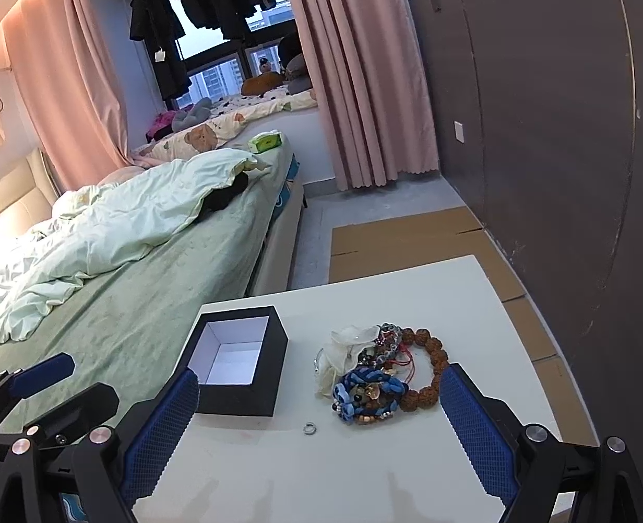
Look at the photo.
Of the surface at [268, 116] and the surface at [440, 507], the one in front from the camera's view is the surface at [440, 507].
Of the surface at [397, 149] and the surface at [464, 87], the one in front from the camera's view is the surface at [464, 87].
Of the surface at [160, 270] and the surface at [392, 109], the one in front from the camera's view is the surface at [160, 270].
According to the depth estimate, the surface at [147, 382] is 39.8 cm from the camera.
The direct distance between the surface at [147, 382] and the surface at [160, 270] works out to 34.9 cm.
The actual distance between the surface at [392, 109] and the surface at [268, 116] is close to 71.1 cm.
